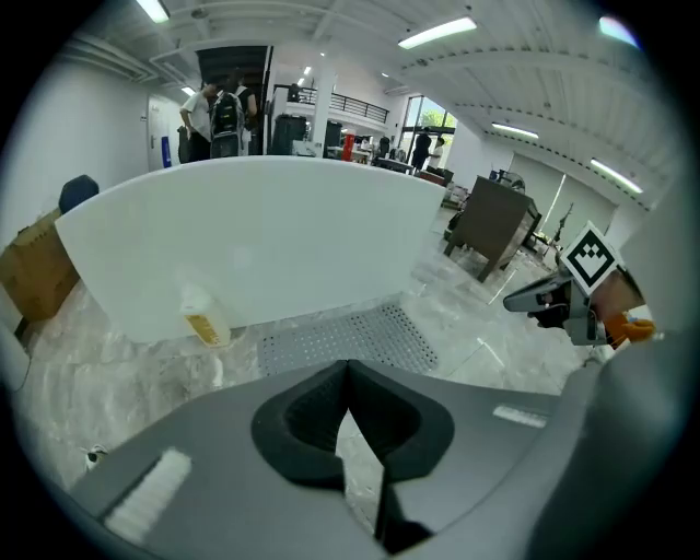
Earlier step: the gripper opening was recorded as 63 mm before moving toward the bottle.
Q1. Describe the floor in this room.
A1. The floor is a shiny, pale grey surface with a marble-like pattern.

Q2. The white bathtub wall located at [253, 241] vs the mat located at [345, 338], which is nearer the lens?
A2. The white bathtub wall

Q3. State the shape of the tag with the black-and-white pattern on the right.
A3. The tag is square.

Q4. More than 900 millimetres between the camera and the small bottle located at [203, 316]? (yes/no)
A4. No

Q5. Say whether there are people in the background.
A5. Yes, there are.

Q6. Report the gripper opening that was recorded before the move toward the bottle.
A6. 63 mm

